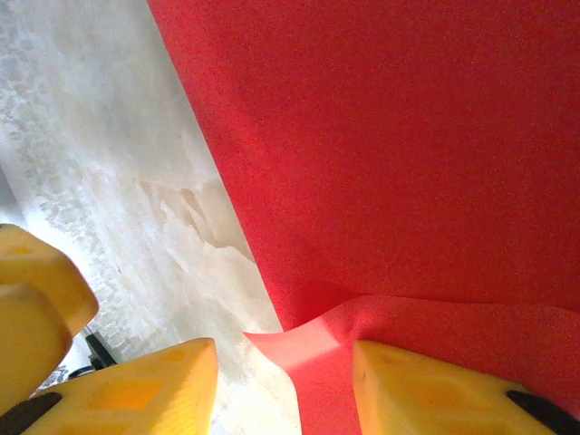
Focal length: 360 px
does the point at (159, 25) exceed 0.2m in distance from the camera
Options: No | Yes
No
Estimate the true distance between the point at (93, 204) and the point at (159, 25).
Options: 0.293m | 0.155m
0.155m
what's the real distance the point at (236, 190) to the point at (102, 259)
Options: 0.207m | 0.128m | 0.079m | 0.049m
0.207m
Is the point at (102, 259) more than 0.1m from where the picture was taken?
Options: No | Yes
Yes
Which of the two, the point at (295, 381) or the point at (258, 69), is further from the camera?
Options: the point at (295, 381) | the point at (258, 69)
the point at (295, 381)
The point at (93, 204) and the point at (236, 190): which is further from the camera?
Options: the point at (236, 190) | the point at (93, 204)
the point at (93, 204)
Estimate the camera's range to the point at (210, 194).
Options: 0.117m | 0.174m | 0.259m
0.117m
